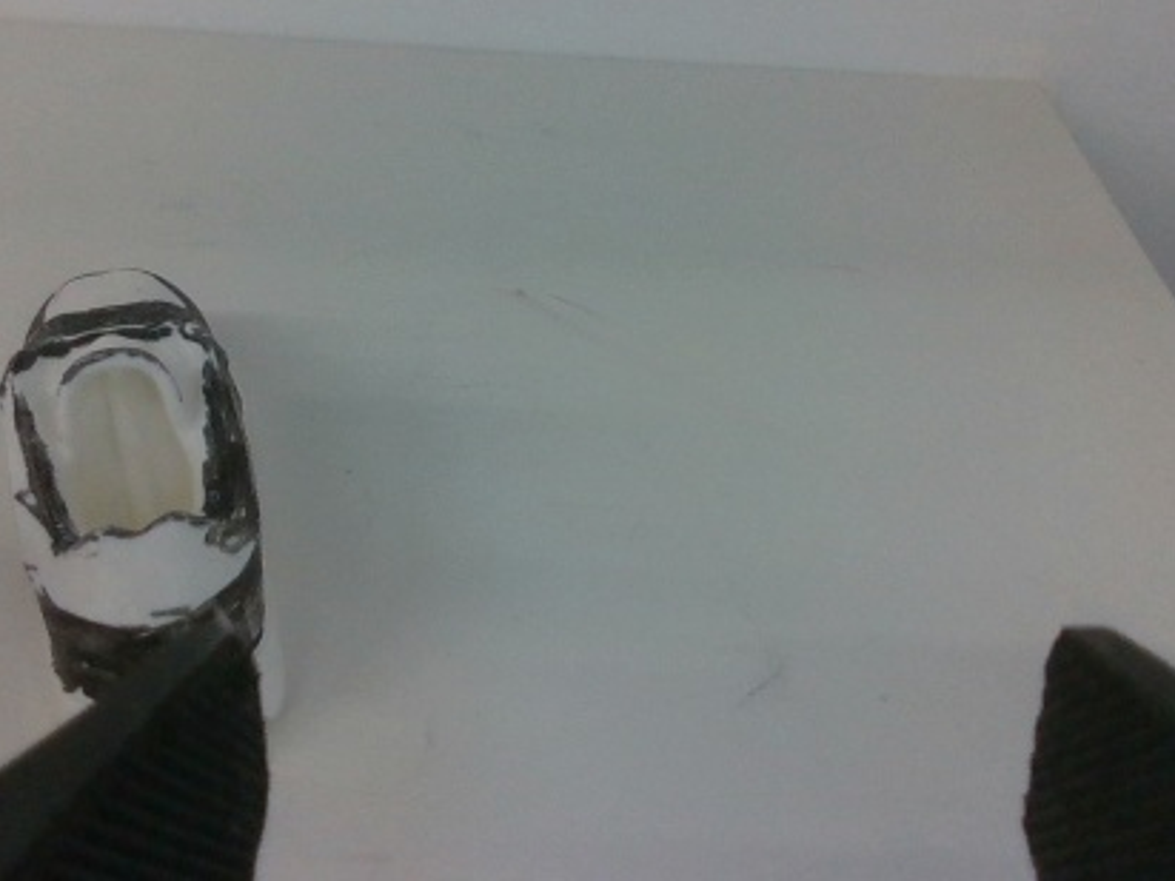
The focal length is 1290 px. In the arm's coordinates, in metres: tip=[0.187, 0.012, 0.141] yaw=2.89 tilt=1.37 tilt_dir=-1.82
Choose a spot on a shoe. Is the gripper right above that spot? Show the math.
Shoe: at (135, 494)
Going straight down, the gripper lands: below the image
Gap right in the image: about -0.096 m
Gap up in the image: about 0.119 m
Image right, in the arm's axes = (cos(yaw), sin(yaw)) = (cos(2.89), sin(2.89)) = (-0.969, 0.249)
Image up, in the arm's axes = (-sin(yaw), cos(yaw)) = (-0.249, -0.969)
Move = gap right * image right + gap up * image up = -0.096 * (-0.969, 0.249) + 0.119 * (-0.249, -0.969) = (0.063, -0.139) m
Target = tip + move = (0.187, 0.012) + (0.063, -0.139) = (0.250, -0.127) m
Distance to move = sqrt(0.063^2 + (-0.139)^2) = 0.153 m
Lined up (within 0.02 m)? 0.153 >= 0.02, so no
